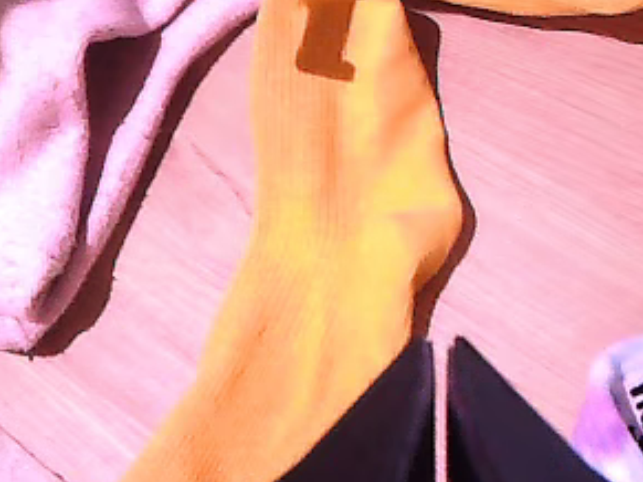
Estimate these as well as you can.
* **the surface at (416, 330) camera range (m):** 0.338
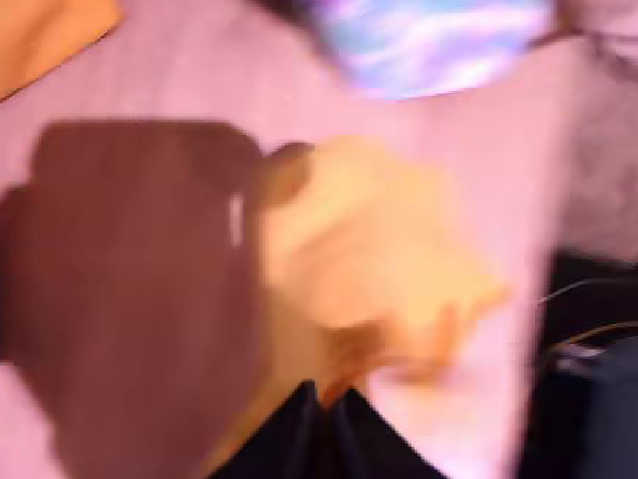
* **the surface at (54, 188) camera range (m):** 0.285
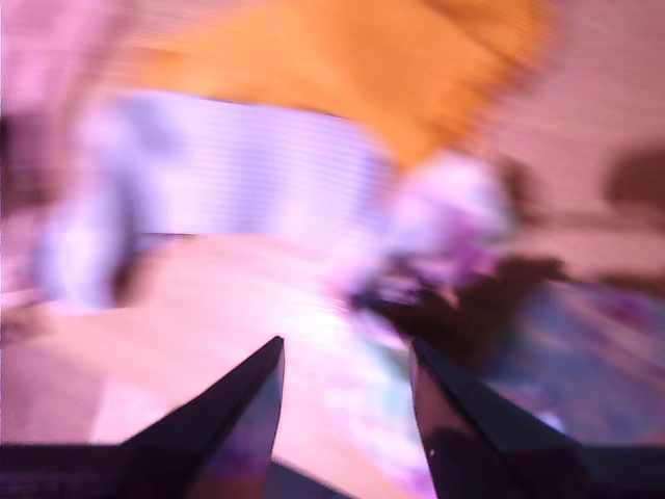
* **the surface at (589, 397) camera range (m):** 0.215
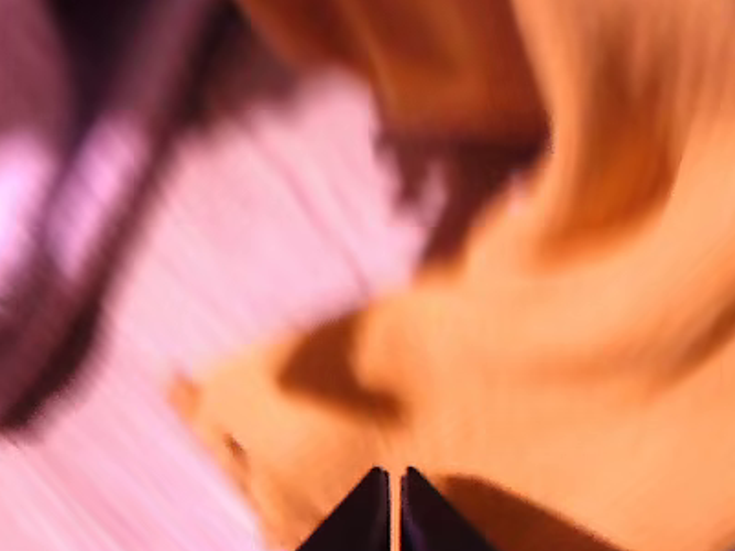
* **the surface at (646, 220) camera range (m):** 0.121
